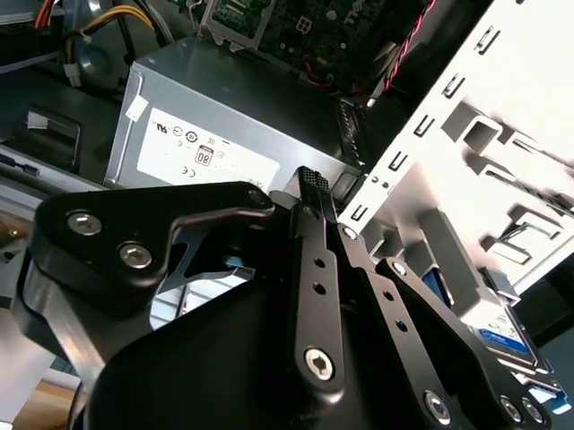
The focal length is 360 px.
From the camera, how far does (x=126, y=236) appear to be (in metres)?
0.075

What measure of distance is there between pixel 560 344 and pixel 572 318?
5.49 inches

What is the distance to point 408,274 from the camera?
0.117 m

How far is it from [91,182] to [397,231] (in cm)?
31.5

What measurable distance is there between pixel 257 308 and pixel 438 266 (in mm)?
321

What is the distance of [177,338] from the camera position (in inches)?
2.57

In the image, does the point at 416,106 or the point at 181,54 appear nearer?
the point at 416,106

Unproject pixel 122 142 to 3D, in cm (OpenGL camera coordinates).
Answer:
(-9.6, 4.1, -20.7)

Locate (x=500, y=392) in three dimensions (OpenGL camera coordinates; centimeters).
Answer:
(4.9, -4.1, -8.0)

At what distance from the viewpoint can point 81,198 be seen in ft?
0.259

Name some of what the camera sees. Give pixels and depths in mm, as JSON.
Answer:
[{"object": "disk", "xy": [500, 329], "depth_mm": 358}]

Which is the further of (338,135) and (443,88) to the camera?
(338,135)

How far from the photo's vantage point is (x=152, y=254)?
0.243 feet

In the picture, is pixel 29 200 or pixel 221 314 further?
pixel 29 200

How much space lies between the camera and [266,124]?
199 mm

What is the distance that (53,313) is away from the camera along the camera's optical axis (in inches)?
2.85

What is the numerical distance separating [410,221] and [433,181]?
5.5cm

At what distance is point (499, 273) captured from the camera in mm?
443
